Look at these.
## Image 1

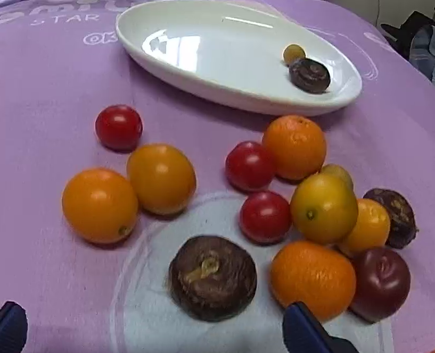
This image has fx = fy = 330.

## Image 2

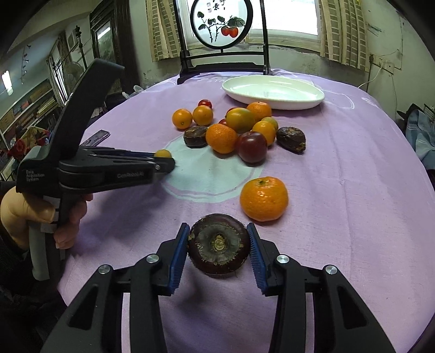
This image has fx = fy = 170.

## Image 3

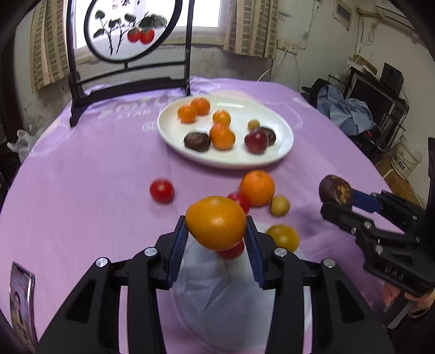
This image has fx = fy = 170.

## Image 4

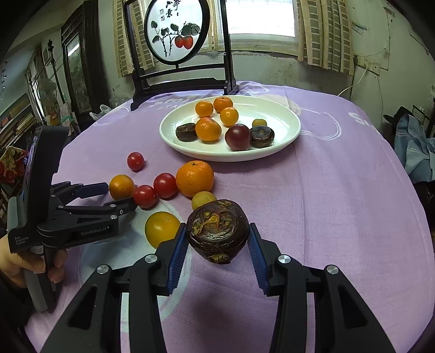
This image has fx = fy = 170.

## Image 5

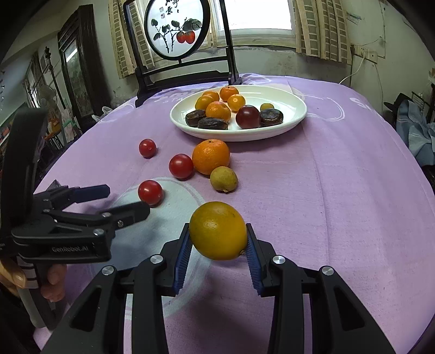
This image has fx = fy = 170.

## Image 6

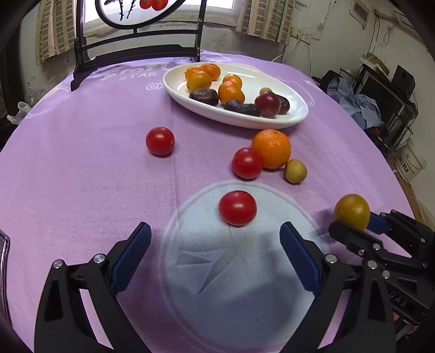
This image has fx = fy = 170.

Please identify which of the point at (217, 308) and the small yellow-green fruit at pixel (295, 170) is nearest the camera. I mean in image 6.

The point at (217, 308) is closest.

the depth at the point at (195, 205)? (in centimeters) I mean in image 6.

Close to 14.3 cm.

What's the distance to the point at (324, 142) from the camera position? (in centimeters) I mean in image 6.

Roughly 24.0 cm.

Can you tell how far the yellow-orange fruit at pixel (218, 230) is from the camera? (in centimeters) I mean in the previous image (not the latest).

Roughly 9.5 cm from the viewpoint.

